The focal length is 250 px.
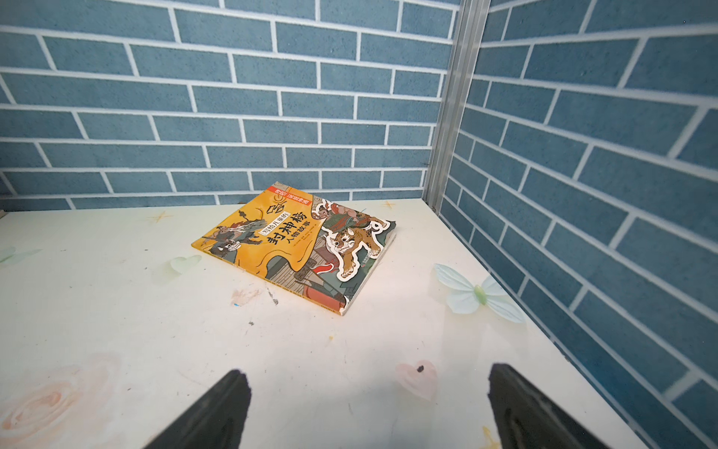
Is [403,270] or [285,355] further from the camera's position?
[403,270]

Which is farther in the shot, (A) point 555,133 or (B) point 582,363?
(A) point 555,133

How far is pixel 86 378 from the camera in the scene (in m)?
0.201

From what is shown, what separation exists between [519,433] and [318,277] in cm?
24.7

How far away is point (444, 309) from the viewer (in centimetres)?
29.3

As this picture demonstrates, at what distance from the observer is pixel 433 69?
42.7cm

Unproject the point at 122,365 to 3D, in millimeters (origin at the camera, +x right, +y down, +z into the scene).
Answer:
(-202, 103, 211)

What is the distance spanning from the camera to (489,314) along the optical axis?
0.296 meters

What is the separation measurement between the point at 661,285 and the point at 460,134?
351mm

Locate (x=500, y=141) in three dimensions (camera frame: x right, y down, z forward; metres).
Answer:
(0.215, -0.132, 0.392)

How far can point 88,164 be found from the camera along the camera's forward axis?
40.1 centimetres

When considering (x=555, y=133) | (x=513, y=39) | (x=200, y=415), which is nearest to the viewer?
(x=200, y=415)

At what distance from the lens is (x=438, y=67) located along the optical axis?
1.399ft

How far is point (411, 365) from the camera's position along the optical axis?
234 mm

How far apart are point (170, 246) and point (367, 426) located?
1.077 feet

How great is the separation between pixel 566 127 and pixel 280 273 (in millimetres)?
370

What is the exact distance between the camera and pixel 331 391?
208 mm

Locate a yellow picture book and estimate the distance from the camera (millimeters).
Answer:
(303, 249), 342 millimeters
